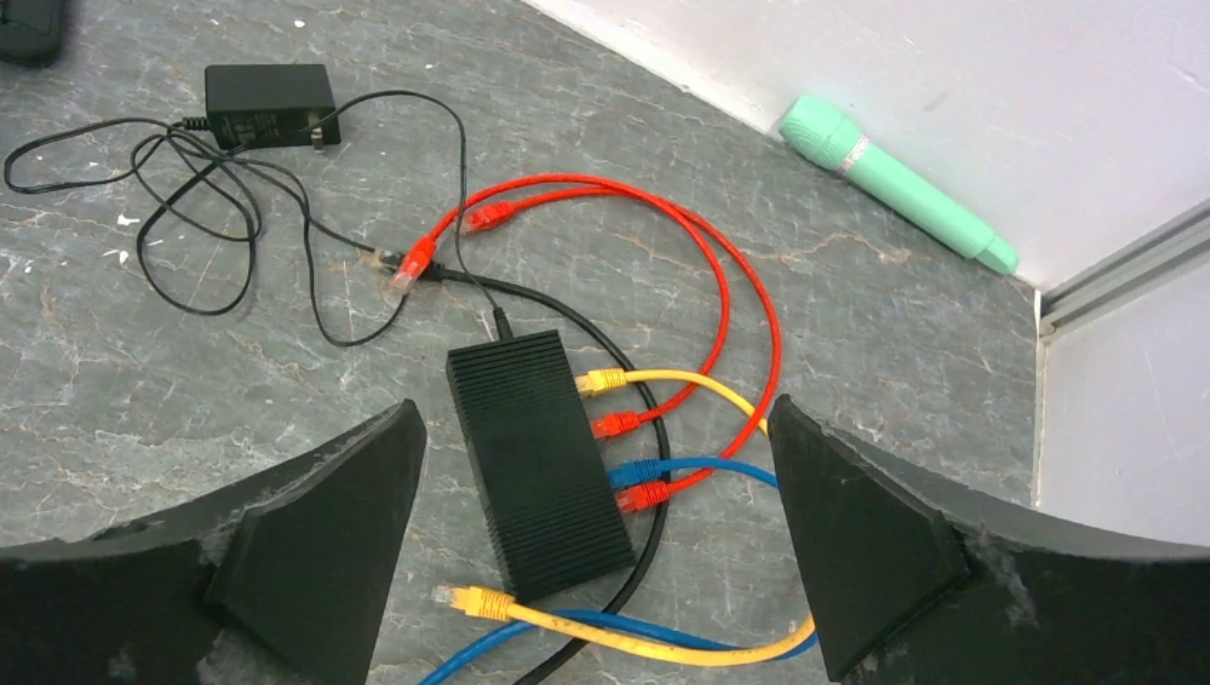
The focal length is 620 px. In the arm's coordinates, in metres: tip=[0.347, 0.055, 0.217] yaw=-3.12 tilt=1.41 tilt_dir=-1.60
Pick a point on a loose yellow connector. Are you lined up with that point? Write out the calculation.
Loose yellow connector: at (471, 600)
Going straight down, the gripper lands at: (497, 555)
Gap right in the image ≈ -0.010 m
Gap up in the image ≈ -0.022 m
Image right, in the arm's axes = (cos(yaw), sin(yaw)) = (cos(-3.12), sin(-3.12)) = (-1.000, -0.022)
Image up, in the arm's axes = (-sin(yaw), cos(yaw)) = (0.022, -1.000)
Move = gap right * image right + gap up * image up = -0.010 * (-1.000, -0.022) + (-0.022) * (0.022, -1.000) = (0.010, 0.022) m
Target = tip + move = (0.347, 0.055) + (0.010, 0.022) = (0.357, 0.077) m
Length of the move = sqrt(0.010^2 + 0.022^2) = 0.024 m
Lined up (within 0.02 m)? 0.024 >= 0.02, so no
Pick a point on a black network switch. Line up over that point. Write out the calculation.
Black network switch: at (540, 464)
Going straight down, the gripper lands at: (497, 555)
Gap right in the image ≈ 0.018 m
Gap up in the image ≈ 0.046 m
Image right, in the arm's axes = (cos(yaw), sin(yaw)) = (cos(-3.12), sin(-3.12)) = (-1.000, -0.022)
Image up, in the arm's axes = (-sin(yaw), cos(yaw)) = (0.022, -1.000)
Move = gap right * image right + gap up * image up = 0.018 * (-1.000, -0.022) + 0.046 * (0.022, -1.000) = (-0.017, -0.046) m
Target = tip + move = (0.347, 0.055) + (-0.017, -0.046) = (0.330, 0.009) m
Length of the move = sqrt((-0.017)^2 + (-0.046)^2) = 0.049 m
Lined up before the move (within 0.02 m)? 0.049 >= 0.02, so no
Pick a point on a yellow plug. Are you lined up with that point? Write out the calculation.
Yellow plug: at (602, 381)
Going straight down, the gripper lands at: (497, 555)
Gap right in the image ≈ 0.054 m
Gap up in the image ≈ 0.102 m
Image right, in the arm's axes = (cos(yaw), sin(yaw)) = (cos(-3.12), sin(-3.12)) = (-1.000, -0.022)
Image up, in the arm's axes = (-sin(yaw), cos(yaw)) = (0.022, -1.000)
Move = gap right * image right + gap up * image up = 0.054 * (-1.000, -0.022) + 0.102 * (0.022, -1.000) = (-0.052, -0.103) m
Target = tip + move = (0.347, 0.055) + (-0.052, -0.103) = (0.295, -0.048) m
Length of the move = sqrt((-0.052)^2 + (-0.103)^2) = 0.115 m
Lined up (within 0.02 m)? 0.115 >= 0.02, so no
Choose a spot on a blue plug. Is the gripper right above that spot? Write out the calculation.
Blue plug: at (632, 474)
Going straight down, the gripper lands at: (497, 555)
Gap right in the image ≈ 0.072 m
Gap up in the image ≈ 0.046 m
Image right, in the arm's axes = (cos(yaw), sin(yaw)) = (cos(-3.12), sin(-3.12)) = (-1.000, -0.022)
Image up, in the arm's axes = (-sin(yaw), cos(yaw)) = (0.022, -1.000)
Move = gap right * image right + gap up * image up = 0.072 * (-1.000, -0.022) + 0.046 * (0.022, -1.000) = (-0.071, -0.048) m
Target = tip + move = (0.347, 0.055) + (-0.071, -0.048) = (0.276, 0.007) m
Length of the move = sqrt((-0.071)^2 + (-0.048)^2) = 0.086 m
Lined up (within 0.02 m)? 0.086 >= 0.02, so no
